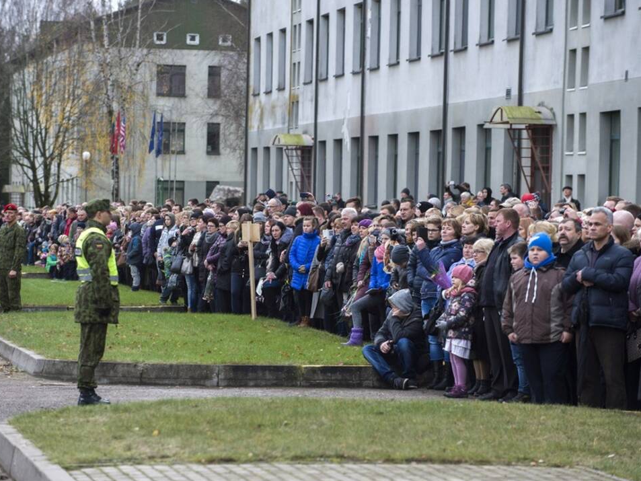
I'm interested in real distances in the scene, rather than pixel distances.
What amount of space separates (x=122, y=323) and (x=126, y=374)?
5.97 metres

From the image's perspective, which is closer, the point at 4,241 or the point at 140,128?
the point at 4,241

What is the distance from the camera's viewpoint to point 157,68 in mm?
79388

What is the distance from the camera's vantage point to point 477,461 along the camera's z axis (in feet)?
32.6

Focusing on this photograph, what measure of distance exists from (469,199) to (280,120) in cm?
3064

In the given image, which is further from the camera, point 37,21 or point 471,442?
point 37,21

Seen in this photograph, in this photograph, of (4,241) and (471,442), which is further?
(4,241)

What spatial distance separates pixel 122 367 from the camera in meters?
17.0

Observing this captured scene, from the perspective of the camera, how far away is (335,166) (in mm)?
49942

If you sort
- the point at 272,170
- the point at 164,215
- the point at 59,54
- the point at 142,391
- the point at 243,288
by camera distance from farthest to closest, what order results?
1. the point at 59,54
2. the point at 272,170
3. the point at 164,215
4. the point at 243,288
5. the point at 142,391

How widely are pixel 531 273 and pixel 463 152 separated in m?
24.7

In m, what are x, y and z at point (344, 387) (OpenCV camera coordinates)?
(0.27, 1.71, 17.02)

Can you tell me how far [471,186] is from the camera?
122 feet

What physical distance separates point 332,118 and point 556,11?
18.6m

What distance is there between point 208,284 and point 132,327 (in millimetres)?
4054

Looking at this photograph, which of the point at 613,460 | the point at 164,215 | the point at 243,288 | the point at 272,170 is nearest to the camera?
the point at 613,460

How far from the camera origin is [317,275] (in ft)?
72.2

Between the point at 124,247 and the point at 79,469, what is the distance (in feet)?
85.1

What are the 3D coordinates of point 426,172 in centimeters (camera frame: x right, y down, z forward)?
(297, -190, 4080)

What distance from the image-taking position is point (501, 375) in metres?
15.4

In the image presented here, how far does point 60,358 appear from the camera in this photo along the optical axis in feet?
57.6

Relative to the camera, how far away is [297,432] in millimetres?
10921

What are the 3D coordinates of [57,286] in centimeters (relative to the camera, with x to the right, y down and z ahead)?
(-617, 109, 3421)
